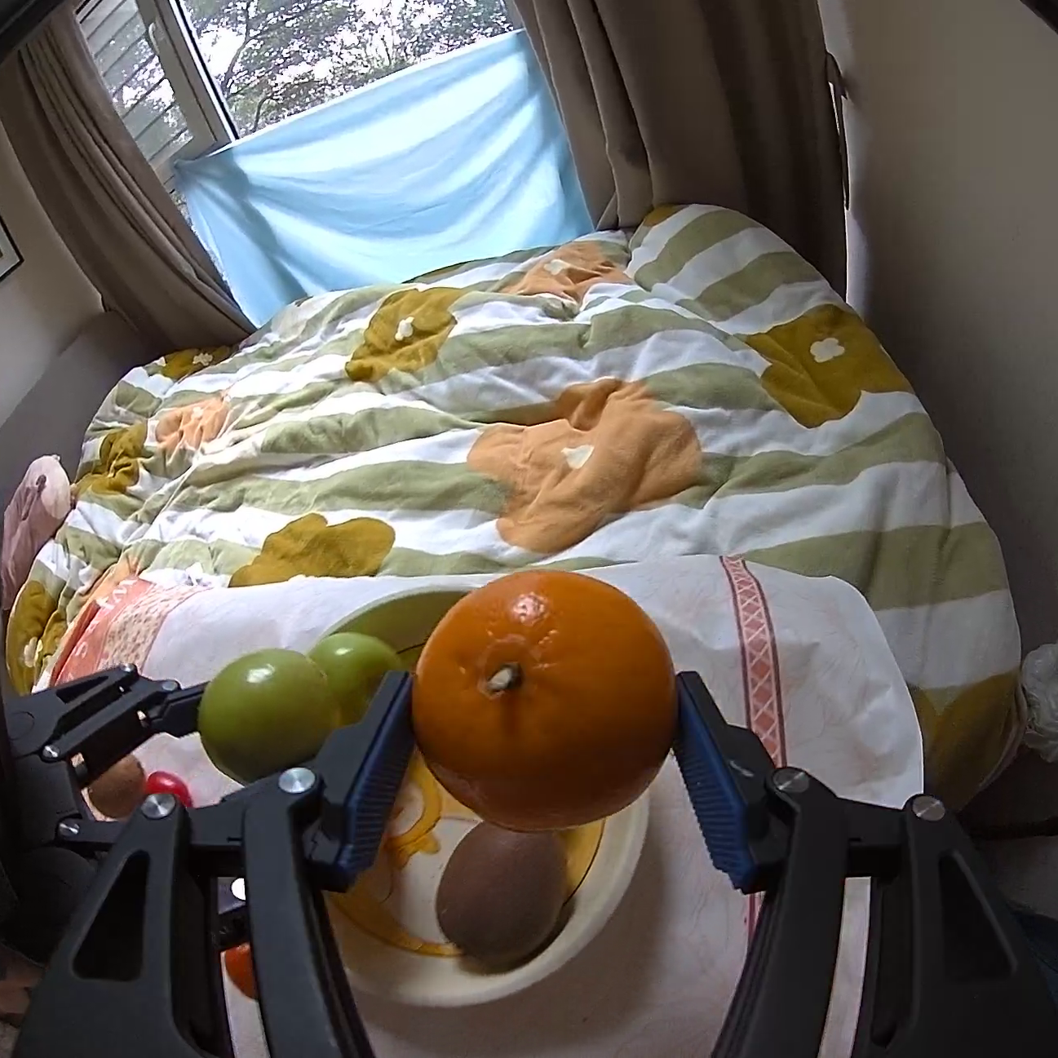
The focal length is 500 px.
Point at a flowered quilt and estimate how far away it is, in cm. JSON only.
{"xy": [659, 389], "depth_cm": 58.0}
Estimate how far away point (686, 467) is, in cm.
52.1
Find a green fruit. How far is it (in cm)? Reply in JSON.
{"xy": [269, 713], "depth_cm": 14.0}
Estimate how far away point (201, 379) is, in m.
1.066
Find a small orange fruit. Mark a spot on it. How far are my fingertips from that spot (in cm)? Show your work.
Where the fingertips would meet: pixel (544, 692), depth ≈ 12.9 cm
Small orange fruit: pixel (546, 680), depth ≈ 9.1 cm
Ahead = object depth - fingertip depth = 9.1 - 12.9 = -3.8 cm
Right of the fingertips ≈ 0.0 cm
Down from the fingertips ≈ -1.3 cm
Distance = √(ahead² + right² + down²) = √((-3.8)² + 0.0² + (-1.3)²) = 4.0 cm
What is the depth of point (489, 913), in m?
0.146
